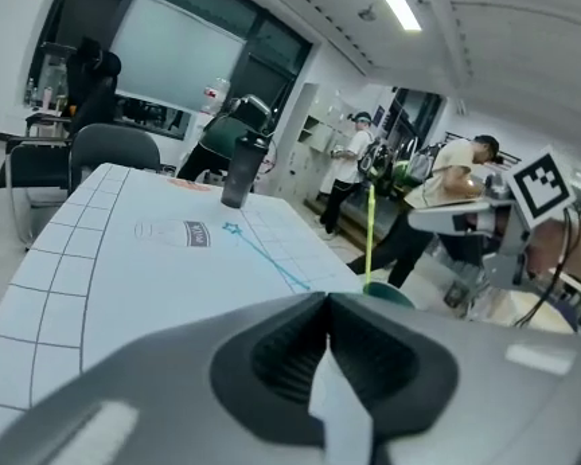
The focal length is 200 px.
<question>Which of the cup located at column 389, row 289 and the point at column 292, row 136 is at the front, depth-wise?</question>
<answer>the cup located at column 389, row 289</answer>
<question>Given the point at column 197, row 278 and the point at column 383, row 8, return the one farther from the camera.</question>
<answer>the point at column 383, row 8</answer>
<question>whether the point at column 287, row 293 is farther from the viewer than the point at column 429, row 18</question>
<answer>no</answer>
<question>Is the camera more than 350 centimetres away from the point at column 221, row 89?</question>
<answer>no</answer>
<question>how far apart the cup located at column 389, row 289 and the point at column 383, row 8
I need it in cm.</question>
<answer>293.5 centimetres</answer>
